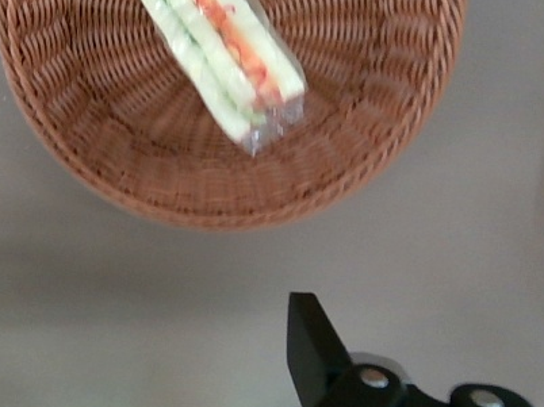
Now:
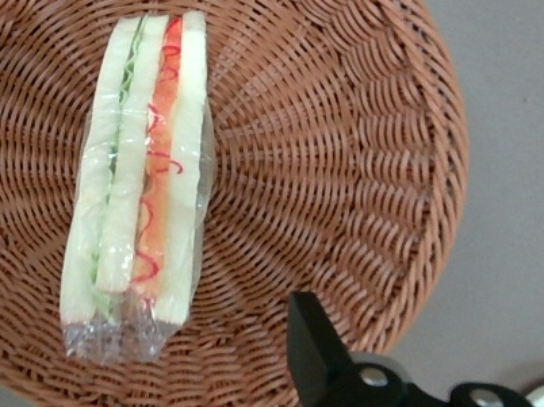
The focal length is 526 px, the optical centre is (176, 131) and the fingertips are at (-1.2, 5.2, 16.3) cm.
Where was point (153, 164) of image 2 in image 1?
[215, 19]
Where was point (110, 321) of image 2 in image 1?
[262, 119]
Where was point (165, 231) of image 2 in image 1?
[252, 47]
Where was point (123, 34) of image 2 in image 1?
out of view
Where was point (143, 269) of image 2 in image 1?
[257, 78]
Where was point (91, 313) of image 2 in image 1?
[248, 123]
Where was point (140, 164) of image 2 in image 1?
[208, 25]
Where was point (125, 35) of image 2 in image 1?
out of view
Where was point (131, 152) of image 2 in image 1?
[197, 23]
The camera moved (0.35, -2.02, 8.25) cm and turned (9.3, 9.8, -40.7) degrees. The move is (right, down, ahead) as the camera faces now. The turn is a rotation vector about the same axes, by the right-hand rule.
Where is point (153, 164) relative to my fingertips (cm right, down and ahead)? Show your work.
In image 1: (215, 19)
Lens distortion: small
Without the rotation = (215, 19) rotated by (-9.3, -9.8, 40.7) degrees = (165, 120)
Parallax in y = 120 - 164 = -44 px
Pixels from centre = 120 - 131 = -11 px
Depth = (focal length × move down - pixels from centre × move ahead) / parallax = (526 × (-2.02) - (-11) × 8.25) / (-44) = (-1062.52 - (-90.75)) / (-44) = -971.77 / (-44) = 22.1 cm
Right of the camera = (x - centre x) × depth / focal length = (153 - 176) × 22.1 / 526 = -1.0 cm
Down from the camera = (y - centre y) × depth / focal length = (164 - 131) × 22.1 / 526 = 1.4 cm
From the fingertips = (right, down, depth) - fingertips = (-1.0, 1.4, 22.1) - (-1.2, 5.2, 16.3) = (0.2, -3.8, 5.8) cm
Between the fingers? no
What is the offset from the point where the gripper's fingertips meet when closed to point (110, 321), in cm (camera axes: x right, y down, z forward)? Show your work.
In image 1: (262, 119)
Lens distortion: small
Without the rotation = (262, 119) rotated by (-9.3, -9.8, 40.7) degrees = (137, 226)
Parallax in y = 226 - 321 = -95 px
Pixels from centre = 226 - 131 = 95 px
Depth = (focal length × move down - pixels from centre × move ahead) / parallax = (526 × (-2.02) - 95 × 8.25) / (-95) = (-1062.52 - 783.75) / (-95) = -1846.27 / (-95) = 19.4 cm
Right of the camera = (x - centre x) × depth / focal length = (110 - 176) × 19.4 / 526 = -2.4 cm
Down from the camera = (y - centre y) × depth / focal length = (321 - 131) × 19.4 / 526 = 7.0 cm
From the fingertips = (right, down, depth) - fingertips = (-2.4, 7.0, 19.4) - (-1.2, 5.2, 16.3) = (-1.2, 1.8, 3.1) cm
Between the fingers? no
